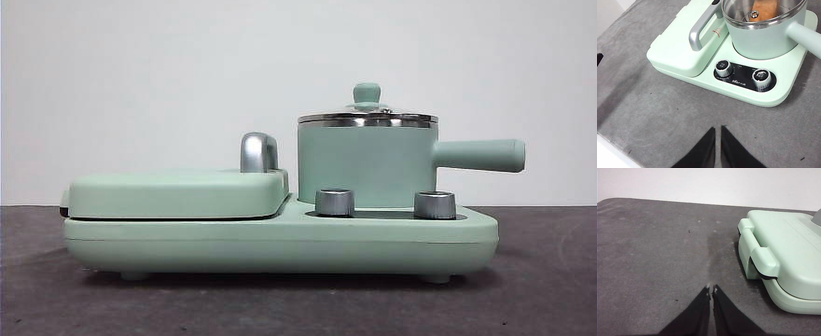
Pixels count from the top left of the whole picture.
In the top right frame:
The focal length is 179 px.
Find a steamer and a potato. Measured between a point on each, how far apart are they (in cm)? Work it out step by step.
Steamer: at (766, 38), depth: about 32.0 cm
Potato: at (766, 7), depth: about 33.2 cm
Gap across the image: about 6.0 cm
Depth gap = 33.2 - 32.0 = 1.2 cm
Distance = sqrt(gap across the image^2 + depth gap^2) = sqrt(6.0^2 + 1.2^2) = 6.1 cm
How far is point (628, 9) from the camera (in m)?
0.843
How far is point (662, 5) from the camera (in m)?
0.763
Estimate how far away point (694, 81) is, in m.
0.405
